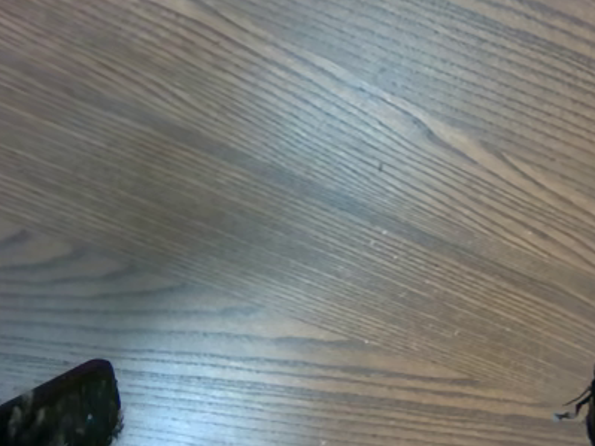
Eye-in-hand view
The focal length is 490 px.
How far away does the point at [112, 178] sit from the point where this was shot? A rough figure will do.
Close to 30 centimeters.
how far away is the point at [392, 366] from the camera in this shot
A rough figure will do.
The camera is 35 centimeters from the point at [392, 366].
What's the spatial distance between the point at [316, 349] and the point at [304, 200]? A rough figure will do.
That's roughly 11 centimeters.
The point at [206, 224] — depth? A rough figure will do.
Around 32 centimeters.
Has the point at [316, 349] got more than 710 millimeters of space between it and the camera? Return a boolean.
false
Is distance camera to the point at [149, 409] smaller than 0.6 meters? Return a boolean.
true
